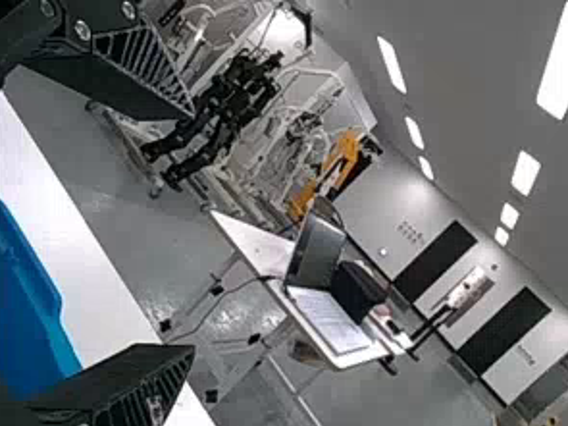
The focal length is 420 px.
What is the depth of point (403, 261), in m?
8.796
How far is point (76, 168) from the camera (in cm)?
245.7
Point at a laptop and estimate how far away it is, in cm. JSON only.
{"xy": [320, 243], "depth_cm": 131.4}
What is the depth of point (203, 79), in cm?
366.8
